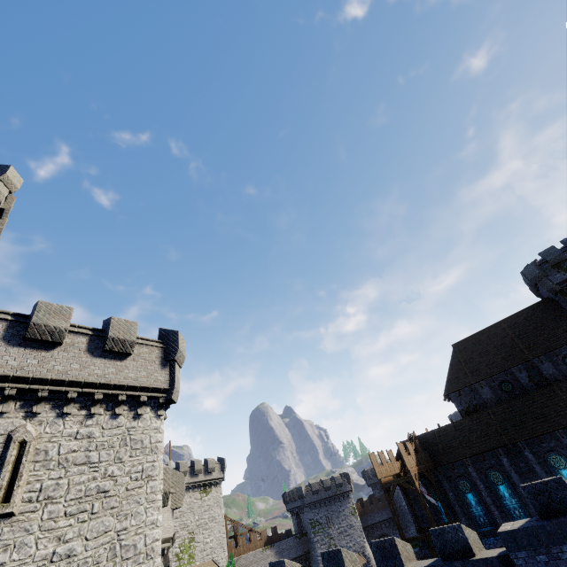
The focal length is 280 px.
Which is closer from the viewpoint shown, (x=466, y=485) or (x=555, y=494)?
(x=555, y=494)

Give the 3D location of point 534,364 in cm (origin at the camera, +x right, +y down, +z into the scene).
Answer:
(2555, 825, 2884)

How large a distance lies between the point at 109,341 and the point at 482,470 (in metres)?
33.6

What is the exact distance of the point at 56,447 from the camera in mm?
10930

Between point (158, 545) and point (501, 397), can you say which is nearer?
point (158, 545)

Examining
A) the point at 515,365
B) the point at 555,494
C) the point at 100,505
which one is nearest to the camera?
the point at 555,494

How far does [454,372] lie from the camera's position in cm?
3400

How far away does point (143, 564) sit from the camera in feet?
35.2

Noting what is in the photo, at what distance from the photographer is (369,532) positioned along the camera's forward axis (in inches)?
2133

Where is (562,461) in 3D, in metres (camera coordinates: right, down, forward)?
(23.22, 14.80, 23.62)

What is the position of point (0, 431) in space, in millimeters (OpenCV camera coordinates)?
(-10117, 5304, 10133)

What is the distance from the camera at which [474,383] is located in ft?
103

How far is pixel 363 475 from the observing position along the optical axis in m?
66.4

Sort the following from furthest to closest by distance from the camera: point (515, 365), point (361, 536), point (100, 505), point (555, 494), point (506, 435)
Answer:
1. point (361, 536)
2. point (515, 365)
3. point (506, 435)
4. point (100, 505)
5. point (555, 494)

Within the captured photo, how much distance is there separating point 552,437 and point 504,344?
10.1 meters

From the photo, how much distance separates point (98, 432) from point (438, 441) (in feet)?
106

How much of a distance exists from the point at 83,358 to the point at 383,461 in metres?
28.4

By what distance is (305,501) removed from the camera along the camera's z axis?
51500 mm

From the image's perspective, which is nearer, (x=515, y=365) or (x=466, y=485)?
(x=466, y=485)

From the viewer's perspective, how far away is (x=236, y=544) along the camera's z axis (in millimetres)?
46812

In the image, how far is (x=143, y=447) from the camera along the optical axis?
13.0m

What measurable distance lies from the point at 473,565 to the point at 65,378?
1740cm

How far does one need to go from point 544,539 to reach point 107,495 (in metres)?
15.5
